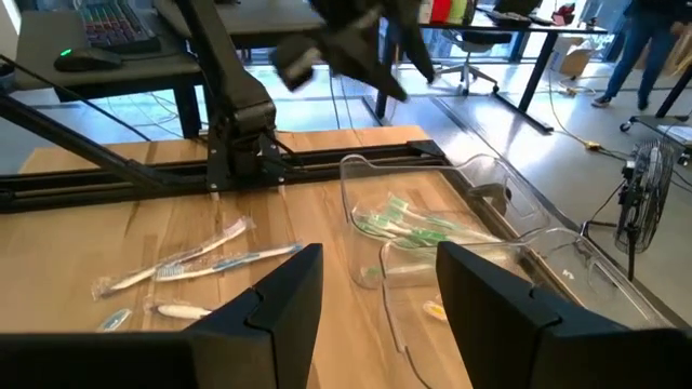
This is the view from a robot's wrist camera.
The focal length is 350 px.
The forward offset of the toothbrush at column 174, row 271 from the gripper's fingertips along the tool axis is 279 mm.
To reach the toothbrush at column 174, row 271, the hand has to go left.
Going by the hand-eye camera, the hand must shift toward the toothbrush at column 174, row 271 down.
